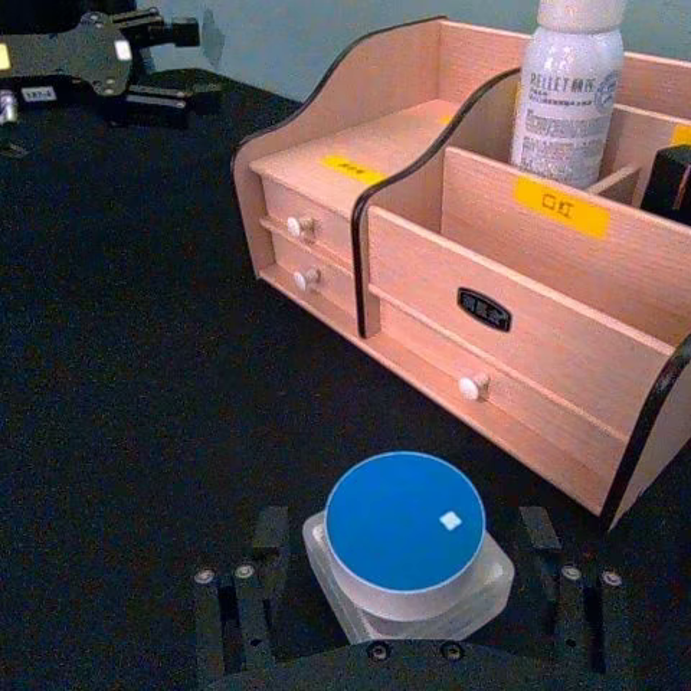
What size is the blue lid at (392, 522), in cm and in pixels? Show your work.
True size ≈ 5.3 cm
Edges: (326, 522), (484, 522)
Size in the image = 484 − 326 = 158 px
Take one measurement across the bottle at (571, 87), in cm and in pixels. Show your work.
True size ≈ 4.3 cm
Edges: (522, 76), (615, 97)
Size in the image = √((615 − 522)² + (97 − 76)²) = 95 px
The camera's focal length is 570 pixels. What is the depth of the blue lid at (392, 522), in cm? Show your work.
Depth = focal length × true size / size in the image = 570 × 5.3 / 158 = 19.1 cm
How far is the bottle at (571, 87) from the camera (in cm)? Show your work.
Depth = focal length × true size / size in the image = 570 × 4.3 / 95 = 25.8 cm
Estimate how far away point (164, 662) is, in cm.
21.1
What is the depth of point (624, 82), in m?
0.326
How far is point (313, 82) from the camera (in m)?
0.681
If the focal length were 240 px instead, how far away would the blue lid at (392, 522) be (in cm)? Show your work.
Depth = focal length × true size / size in the image = 240 × 5.3 / 158 = 8.1 cm
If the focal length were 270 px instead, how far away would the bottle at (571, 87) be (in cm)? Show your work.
Depth = focal length × true size / size in the image = 270 × 4.3 / 95 = 12.2 cm
